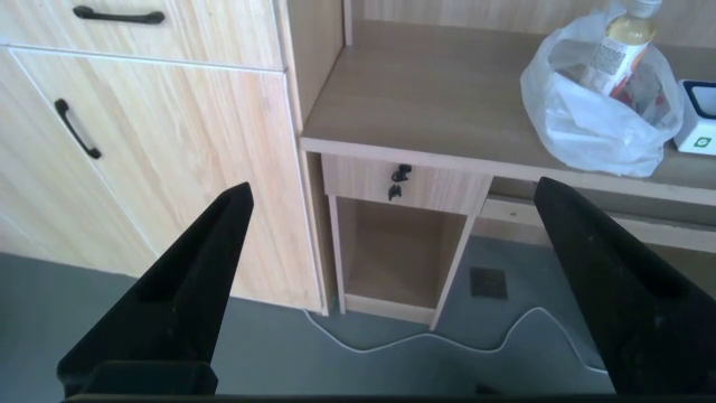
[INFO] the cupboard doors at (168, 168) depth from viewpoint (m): 0.680
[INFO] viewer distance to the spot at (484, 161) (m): 0.551
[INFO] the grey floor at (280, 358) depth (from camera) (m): 0.999
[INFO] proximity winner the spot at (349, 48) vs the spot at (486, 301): spot at (349, 48)
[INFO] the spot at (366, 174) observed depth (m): 0.623
